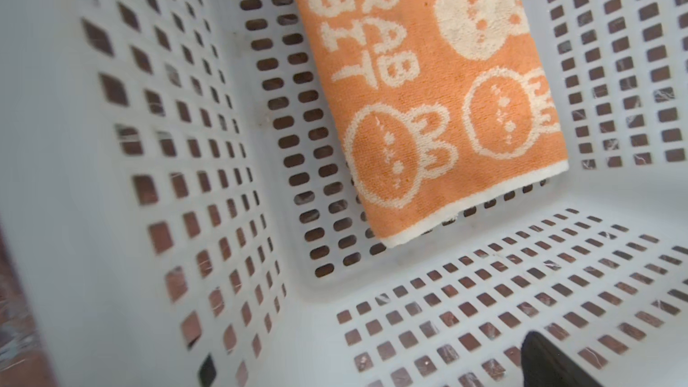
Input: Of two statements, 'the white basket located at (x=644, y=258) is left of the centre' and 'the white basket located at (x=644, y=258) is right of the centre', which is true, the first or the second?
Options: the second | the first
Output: the second
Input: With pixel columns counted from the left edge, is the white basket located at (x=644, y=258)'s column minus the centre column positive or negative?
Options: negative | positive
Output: positive
